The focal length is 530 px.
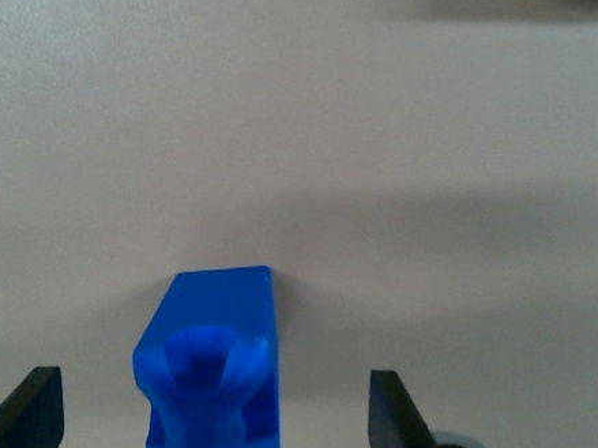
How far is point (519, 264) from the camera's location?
251 millimetres

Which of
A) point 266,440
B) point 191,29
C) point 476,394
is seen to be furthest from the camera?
point 476,394

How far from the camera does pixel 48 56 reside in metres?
0.218

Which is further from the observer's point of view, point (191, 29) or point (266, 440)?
point (191, 29)

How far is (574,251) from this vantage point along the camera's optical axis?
251 mm

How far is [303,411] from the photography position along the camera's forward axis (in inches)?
10.33

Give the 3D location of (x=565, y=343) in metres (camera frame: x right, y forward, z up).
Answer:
(0.126, 0.262, -0.056)

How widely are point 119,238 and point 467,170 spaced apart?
6.35 inches

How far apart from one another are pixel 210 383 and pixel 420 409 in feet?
0.432

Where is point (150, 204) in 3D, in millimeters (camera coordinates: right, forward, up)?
(-68, 235, 9)

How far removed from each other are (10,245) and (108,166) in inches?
2.39

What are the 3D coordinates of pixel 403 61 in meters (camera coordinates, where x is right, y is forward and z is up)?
(0.045, 0.228, 0.071)

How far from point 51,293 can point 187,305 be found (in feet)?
0.268

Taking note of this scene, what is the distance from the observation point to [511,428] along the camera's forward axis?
270 mm

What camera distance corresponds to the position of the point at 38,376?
0.128 meters

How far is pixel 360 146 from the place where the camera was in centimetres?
23.5

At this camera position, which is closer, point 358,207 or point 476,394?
point 358,207

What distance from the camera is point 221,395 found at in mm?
167

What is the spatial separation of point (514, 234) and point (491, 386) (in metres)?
0.075

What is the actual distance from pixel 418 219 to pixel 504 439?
0.393ft

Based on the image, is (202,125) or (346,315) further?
(346,315)

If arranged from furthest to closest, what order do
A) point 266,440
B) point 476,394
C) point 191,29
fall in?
point 476,394 → point 191,29 → point 266,440

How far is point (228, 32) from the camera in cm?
22.0
